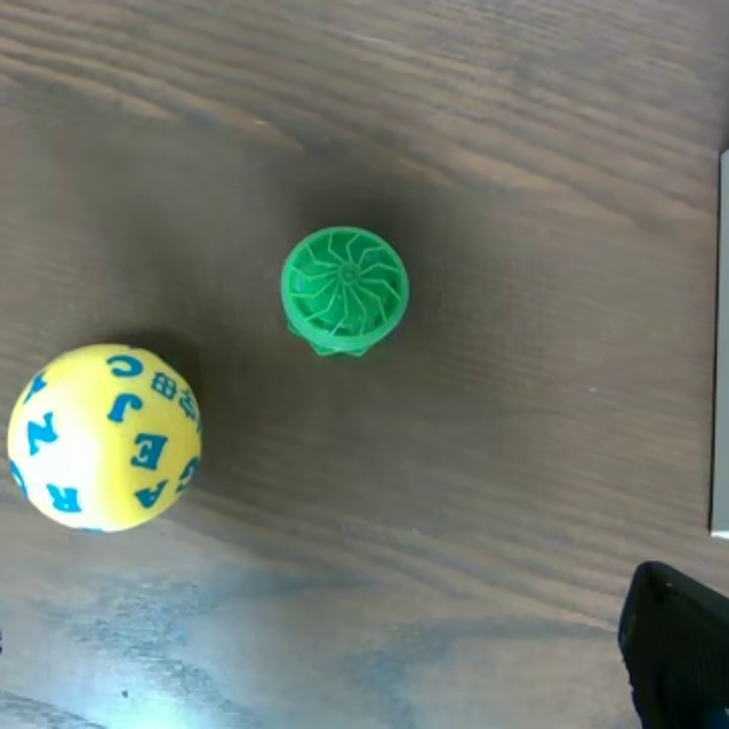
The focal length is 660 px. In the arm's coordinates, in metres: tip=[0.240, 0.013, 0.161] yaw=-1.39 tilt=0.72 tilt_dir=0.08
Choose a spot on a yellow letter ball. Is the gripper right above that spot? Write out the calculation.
Yellow letter ball: pixel (106, 436)
Where the gripper would land: (258, 563)
Error right in the picture ≈ -0.051 m
Error up in the picture ≈ 0.040 m
Picture right, in the arm's axes = (cos(yaw), sin(yaw)) = (cos(-1.39), sin(-1.39)) = (0.180, -0.984)
Picture up, in the arm's axes = (-sin(yaw), cos(yaw)) = (0.984, 0.180)
Move = error right × picture right + error up × picture up = -0.051 × (0.180, -0.984) + 0.040 × (0.984, 0.180) = (0.030, 0.057) m
New position = tip + move = (0.240, 0.013) + (0.030, 0.057) = (0.270, 0.070) m
Length of the move = √(0.030² + 0.057²) = 0.064 m
Lined up (within 0.02 m)? 0.064 ≥ 0.02, so no
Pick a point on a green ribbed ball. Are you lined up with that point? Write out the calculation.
Green ribbed ball: pixel (345, 288)
Where the gripper would land: (258, 563)
Error right in the picture ≈ 0.030 m
Error up in the picture ≈ 0.105 m
Picture right, in the arm's axes = (cos(yaw), sin(yaw)) = (cos(-1.39), sin(-1.39)) = (0.180, -0.984)
Picture up, in the arm's axes = (-sin(yaw), cos(yaw)) = (0.984, 0.180)
Move = error right × picture right + error up × picture up = 0.030 × (0.180, -0.984) + 0.105 × (0.984, 0.180) = (0.109, -0.011) m
New position = tip + move = (0.240, 0.013) + (0.109, -0.011) = (0.349, 0.002) m
Length of the move = √(0.109² + (-0.011)²) = 0.110 m
Lined up (within 0.02 m)? 0.110 ≥ 0.02, so no
